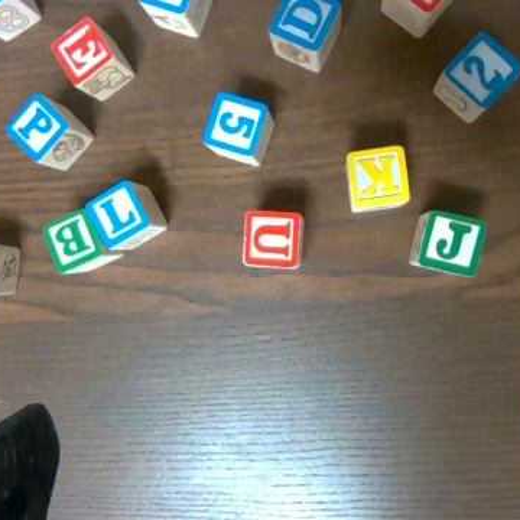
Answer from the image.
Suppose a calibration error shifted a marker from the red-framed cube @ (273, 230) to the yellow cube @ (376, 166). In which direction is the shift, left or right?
right
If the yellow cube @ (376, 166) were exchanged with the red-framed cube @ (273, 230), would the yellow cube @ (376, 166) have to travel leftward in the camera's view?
yes
